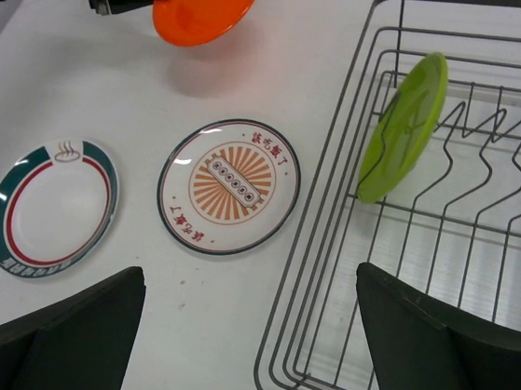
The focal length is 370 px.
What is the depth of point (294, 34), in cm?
52.0
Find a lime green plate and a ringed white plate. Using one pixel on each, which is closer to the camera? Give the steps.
Lime green plate: at (403, 133), depth ≈ 33.3 cm
Ringed white plate: at (52, 206), depth ≈ 50.1 cm
Compare the depths: 33.3 < 50.1
Answer: lime green plate
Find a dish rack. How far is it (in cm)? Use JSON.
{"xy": [467, 229], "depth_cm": 38.4}
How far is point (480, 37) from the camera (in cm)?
45.6
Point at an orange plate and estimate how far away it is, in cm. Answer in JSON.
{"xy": [183, 21], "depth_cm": 45.5}
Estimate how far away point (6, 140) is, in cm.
56.6
